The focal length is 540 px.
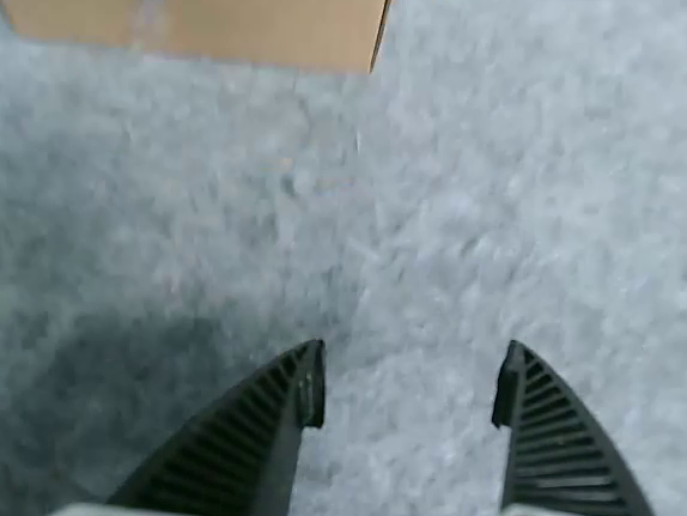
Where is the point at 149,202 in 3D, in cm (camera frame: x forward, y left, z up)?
(20.1, 7.1, 2.0)

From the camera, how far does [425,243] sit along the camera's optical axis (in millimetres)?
209

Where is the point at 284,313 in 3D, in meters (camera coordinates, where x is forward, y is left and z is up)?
(0.188, 0.020, -0.019)

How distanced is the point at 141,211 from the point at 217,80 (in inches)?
2.78

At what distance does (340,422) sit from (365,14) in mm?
157

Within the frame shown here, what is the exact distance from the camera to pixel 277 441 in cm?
9.6

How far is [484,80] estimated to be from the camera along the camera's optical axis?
257 mm

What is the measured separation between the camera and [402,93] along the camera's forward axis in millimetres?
245

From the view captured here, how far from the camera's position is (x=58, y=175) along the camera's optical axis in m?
0.202

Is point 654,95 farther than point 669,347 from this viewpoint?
Yes

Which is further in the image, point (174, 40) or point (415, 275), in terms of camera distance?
point (174, 40)

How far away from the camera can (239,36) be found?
227 millimetres

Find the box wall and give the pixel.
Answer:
(212, 16)

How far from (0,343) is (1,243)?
3.6 cm

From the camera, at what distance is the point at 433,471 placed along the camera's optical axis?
17.0 cm

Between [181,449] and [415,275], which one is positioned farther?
[415,275]

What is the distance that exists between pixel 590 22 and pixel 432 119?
12.7 cm

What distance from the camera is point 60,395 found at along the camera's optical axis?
16.7cm
